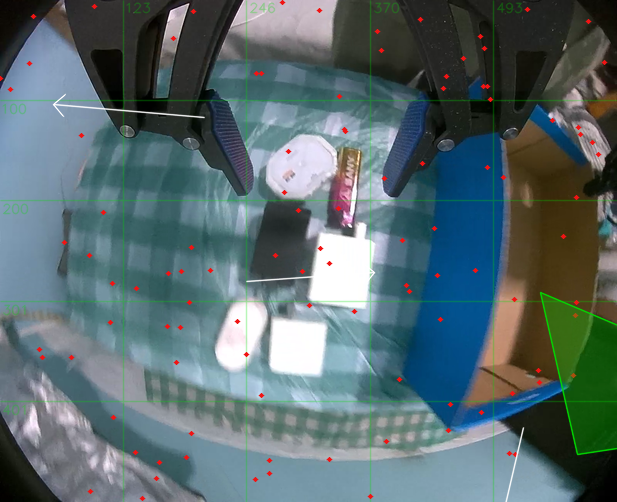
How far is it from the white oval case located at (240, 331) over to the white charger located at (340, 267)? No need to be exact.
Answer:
0.10 meters
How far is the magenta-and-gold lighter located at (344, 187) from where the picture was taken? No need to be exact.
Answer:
0.22 meters
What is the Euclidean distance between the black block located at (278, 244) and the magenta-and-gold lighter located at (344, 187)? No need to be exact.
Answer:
0.09 meters
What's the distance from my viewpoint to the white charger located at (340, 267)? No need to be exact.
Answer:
0.20 meters
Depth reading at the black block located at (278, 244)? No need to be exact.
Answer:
0.18 meters
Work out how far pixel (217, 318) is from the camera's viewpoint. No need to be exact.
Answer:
0.22 meters
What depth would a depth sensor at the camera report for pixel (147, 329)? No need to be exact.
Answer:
0.21 meters
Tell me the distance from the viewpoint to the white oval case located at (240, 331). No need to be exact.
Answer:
0.19 meters
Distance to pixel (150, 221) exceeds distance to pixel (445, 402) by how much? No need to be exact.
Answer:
0.07 meters
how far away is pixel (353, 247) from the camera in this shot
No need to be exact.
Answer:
0.20 meters
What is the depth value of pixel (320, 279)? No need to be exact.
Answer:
0.20 meters
